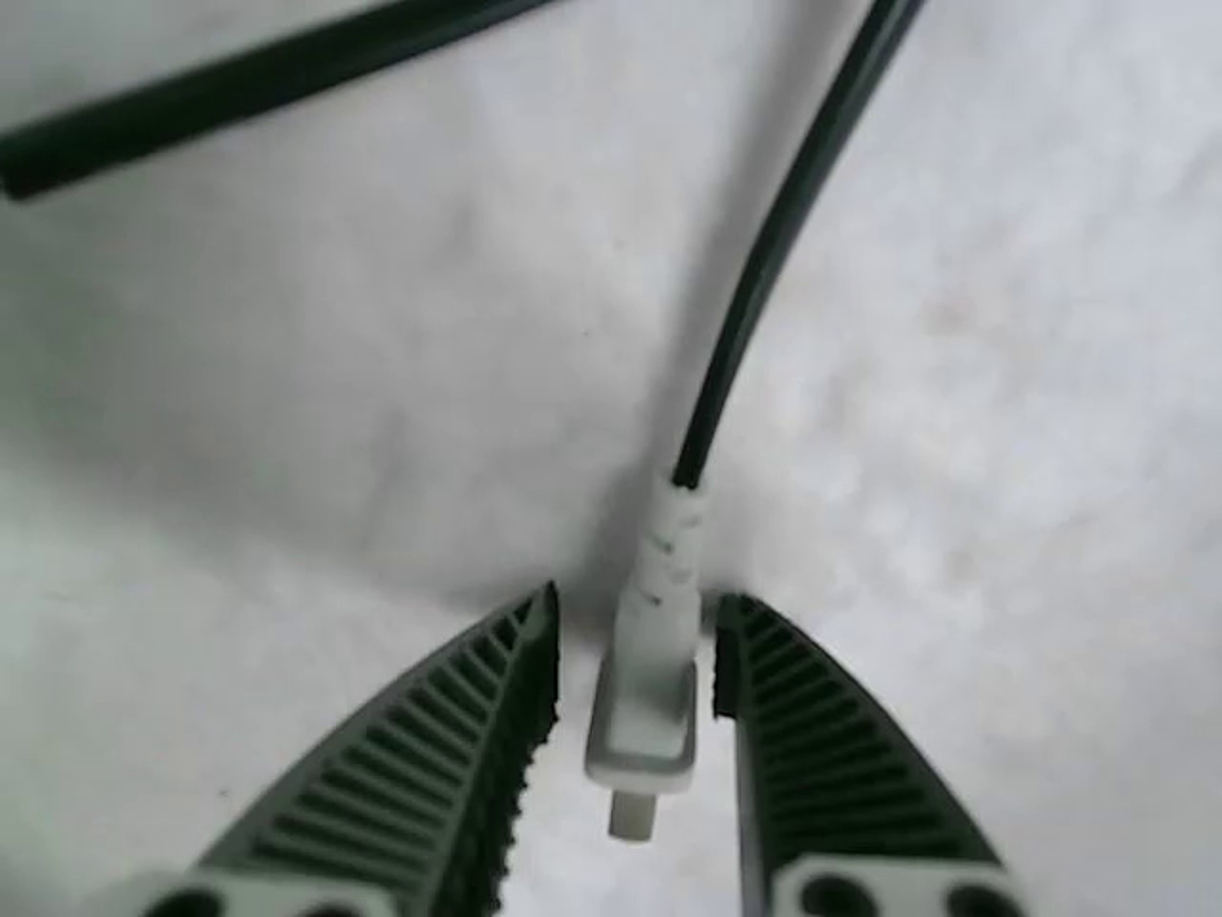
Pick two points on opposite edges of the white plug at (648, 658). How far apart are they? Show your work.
True size ≈ 5.5 cm
Opposite edges: (632, 840), (665, 480)
Size in the image = sqrt((665 - 632)^2 + (840 - 480)^2) = 362 px
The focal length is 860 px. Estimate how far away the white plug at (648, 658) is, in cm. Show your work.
Depth = focal length * true size / size in the image = 860 * 5.5 / 362 = 13.1 cm
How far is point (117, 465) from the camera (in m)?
0.135
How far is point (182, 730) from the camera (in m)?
0.170
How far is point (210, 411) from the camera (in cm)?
12.8
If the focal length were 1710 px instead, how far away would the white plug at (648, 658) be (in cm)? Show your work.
Depth = focal length * true size / size in the image = 1710 * 5.5 / 362 = 26.0 cm
